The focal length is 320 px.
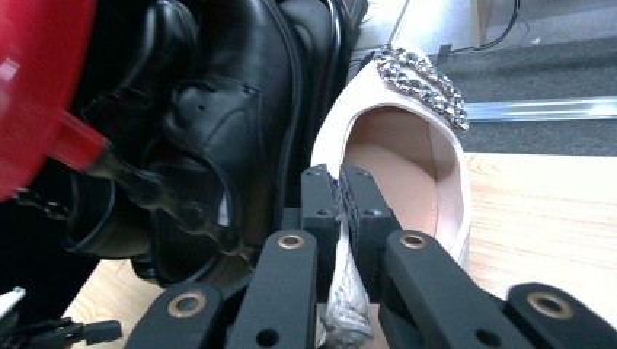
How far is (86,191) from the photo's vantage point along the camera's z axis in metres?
0.312

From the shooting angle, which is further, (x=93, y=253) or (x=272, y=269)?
(x=93, y=253)

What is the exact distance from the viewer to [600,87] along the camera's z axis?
1.013 m

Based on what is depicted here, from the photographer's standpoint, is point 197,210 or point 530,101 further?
point 530,101

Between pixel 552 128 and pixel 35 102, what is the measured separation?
49.95 inches

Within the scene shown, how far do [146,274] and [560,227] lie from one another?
0.416m

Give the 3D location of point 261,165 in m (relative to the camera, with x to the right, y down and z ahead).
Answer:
(-0.032, -0.007, 0.224)

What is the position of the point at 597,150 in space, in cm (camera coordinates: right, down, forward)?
(84.2, -7.2, 90.9)

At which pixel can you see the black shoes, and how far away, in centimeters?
[211, 122], 21.5 centimeters

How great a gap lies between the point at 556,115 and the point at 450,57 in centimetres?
53.7

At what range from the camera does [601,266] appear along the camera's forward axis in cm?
25.6

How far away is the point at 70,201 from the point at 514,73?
1419mm

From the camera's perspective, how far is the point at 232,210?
0.653 feet

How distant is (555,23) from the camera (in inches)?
48.92

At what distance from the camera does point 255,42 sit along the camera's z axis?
0.254 m

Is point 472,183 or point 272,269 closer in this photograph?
point 272,269

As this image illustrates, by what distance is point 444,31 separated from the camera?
1.528 m

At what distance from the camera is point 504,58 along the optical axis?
1.259m
